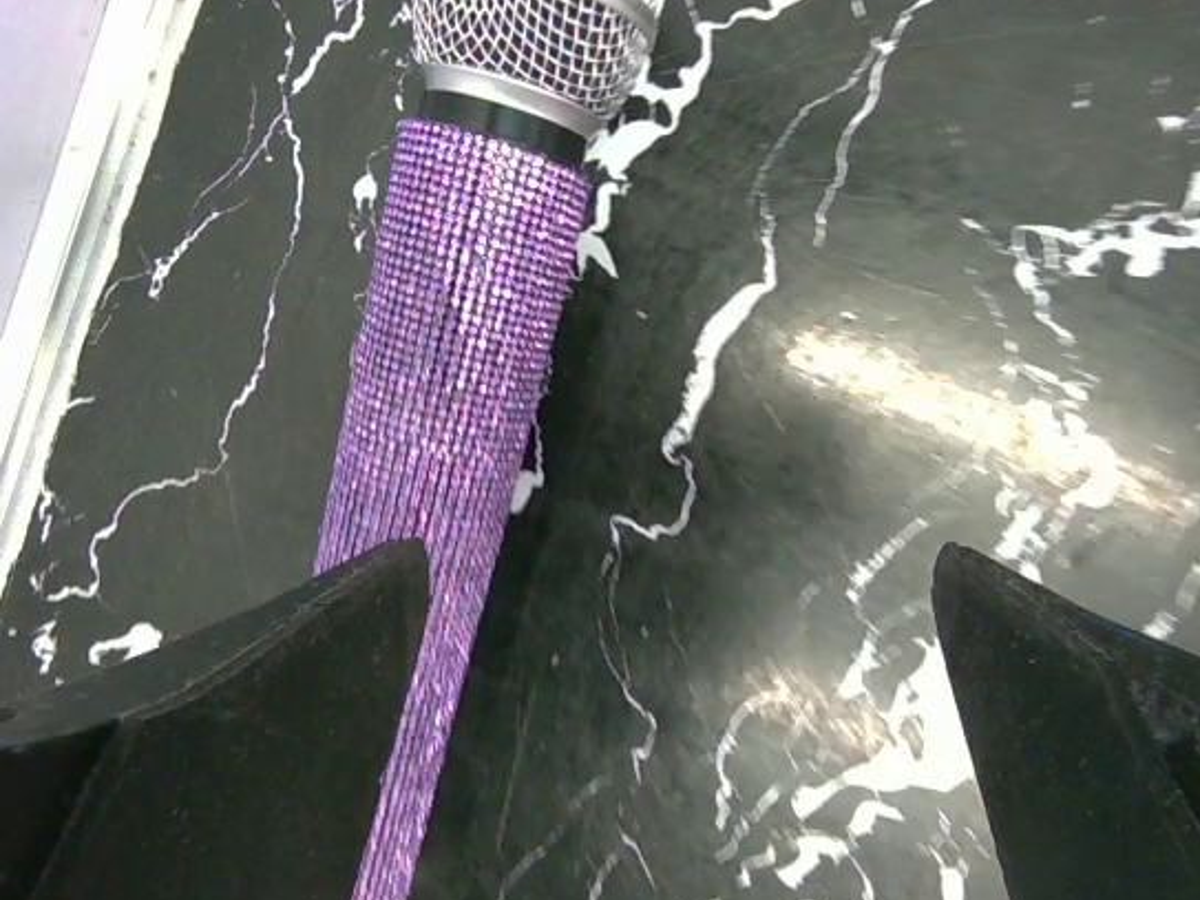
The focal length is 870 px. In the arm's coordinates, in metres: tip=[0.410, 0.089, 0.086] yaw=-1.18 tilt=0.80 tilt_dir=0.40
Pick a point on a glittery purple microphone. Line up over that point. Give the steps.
Glittery purple microphone: pixel (533, 12)
Going straight down, the gripper lands at: (685, 512)
Offset right in the picture ≈ -0.029 m
Offset up in the picture ≈ 0.101 m
Picture right, in the arm's axes = (cos(yaw), sin(yaw)) = (cos(-1.18), sin(-1.18)) = (0.381, -0.925)
Picture up, in the arm's axes = (-sin(yaw), cos(yaw)) = (0.925, 0.381)
Move = offset right × picture right + offset up × picture up = -0.029 × (0.381, -0.925) + 0.101 × (0.925, 0.381) = (0.082, 0.065) m
New position = tip + move = (0.410, 0.089) + (0.082, 0.065) = (0.492, 0.154) m
Distance to move = √(0.082² + 0.065²) = 0.105 m
Lined up already (within 0.02 m)? 0.105 ≥ 0.02, so no
